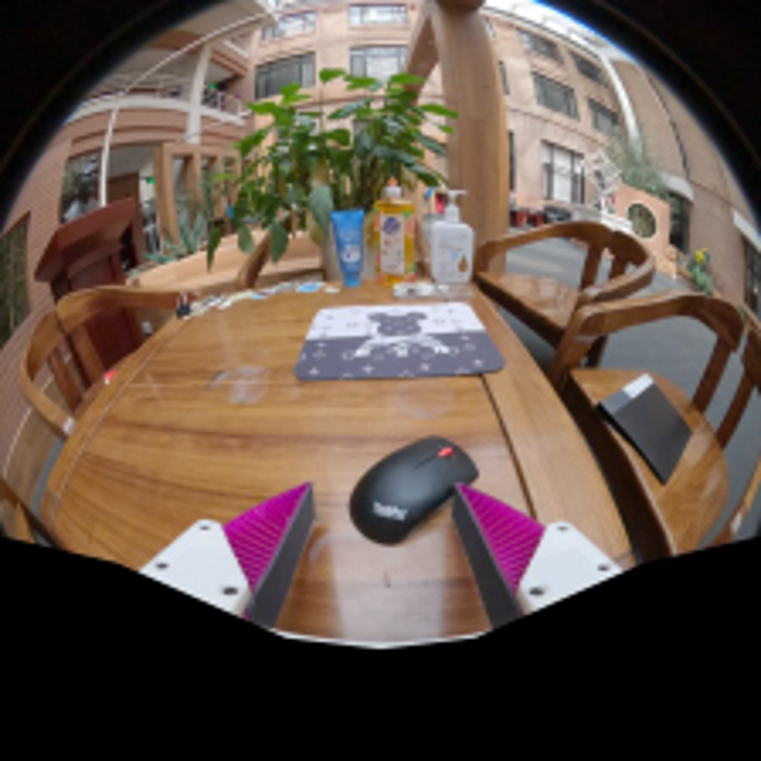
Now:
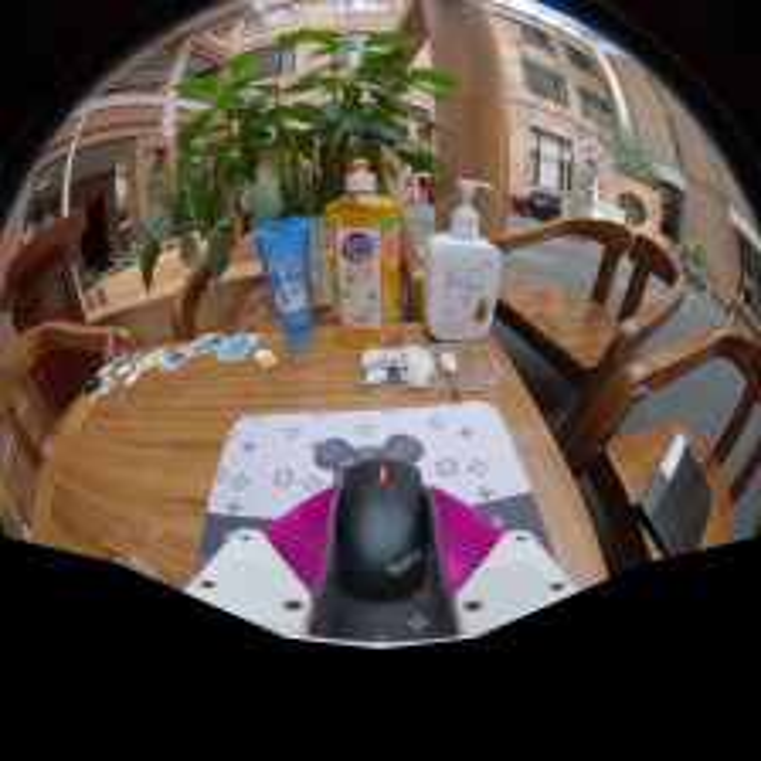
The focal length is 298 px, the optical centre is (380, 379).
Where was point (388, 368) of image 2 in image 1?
[408, 289]
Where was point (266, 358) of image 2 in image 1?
[332, 291]
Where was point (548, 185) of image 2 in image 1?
[561, 199]
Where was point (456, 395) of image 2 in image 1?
[446, 300]
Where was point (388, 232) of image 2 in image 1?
[408, 218]
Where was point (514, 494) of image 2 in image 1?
[475, 331]
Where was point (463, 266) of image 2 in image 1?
[450, 237]
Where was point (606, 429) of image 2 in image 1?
[569, 360]
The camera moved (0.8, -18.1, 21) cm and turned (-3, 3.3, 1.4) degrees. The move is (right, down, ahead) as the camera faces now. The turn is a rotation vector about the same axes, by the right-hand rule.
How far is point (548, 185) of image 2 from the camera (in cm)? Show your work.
Same point in image 1: (561, 199)
Lens distortion: too large to triangulate
Estimated depth ≈ 497.4 cm
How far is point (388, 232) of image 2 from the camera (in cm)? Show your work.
Same point in image 1: (408, 218)
Lens distortion: too large to triangulate
Estimated depth ≈ 27.8 cm
